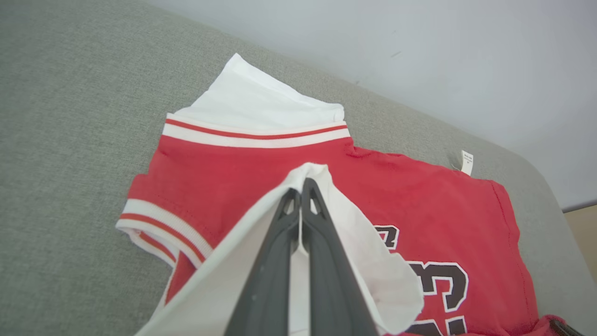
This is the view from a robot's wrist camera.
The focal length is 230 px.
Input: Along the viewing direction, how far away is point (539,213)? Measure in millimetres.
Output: 360
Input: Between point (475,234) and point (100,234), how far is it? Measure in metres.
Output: 0.336
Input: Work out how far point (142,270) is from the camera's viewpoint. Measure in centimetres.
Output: 13.0
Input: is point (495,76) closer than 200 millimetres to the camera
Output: no
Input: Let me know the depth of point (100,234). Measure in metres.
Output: 0.130
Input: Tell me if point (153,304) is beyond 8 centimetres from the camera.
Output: yes
